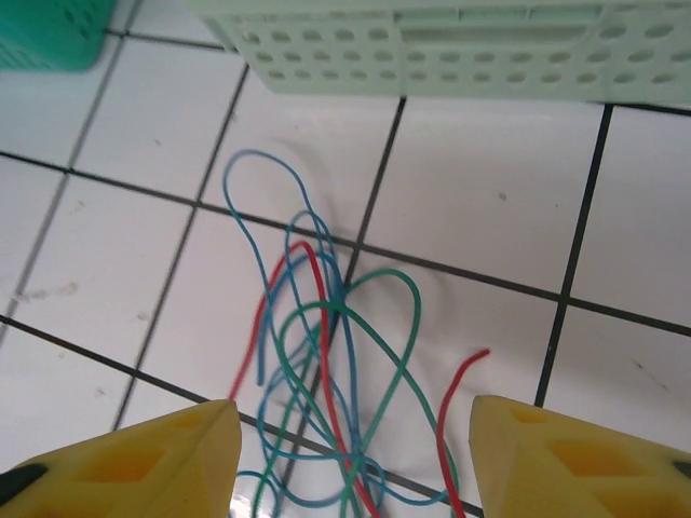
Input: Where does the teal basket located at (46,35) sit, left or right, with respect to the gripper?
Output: Left
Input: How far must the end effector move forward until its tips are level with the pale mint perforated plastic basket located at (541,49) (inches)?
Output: 4.8 in
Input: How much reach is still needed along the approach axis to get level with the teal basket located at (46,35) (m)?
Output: 0.211 m
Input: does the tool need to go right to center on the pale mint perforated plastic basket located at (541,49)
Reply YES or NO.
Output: YES
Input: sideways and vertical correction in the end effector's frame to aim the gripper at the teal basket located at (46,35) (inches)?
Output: Left by 6.9 in and up by 3.2 in
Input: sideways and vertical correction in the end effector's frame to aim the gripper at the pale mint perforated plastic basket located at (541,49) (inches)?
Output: Right by 3.0 in and up by 2.9 in
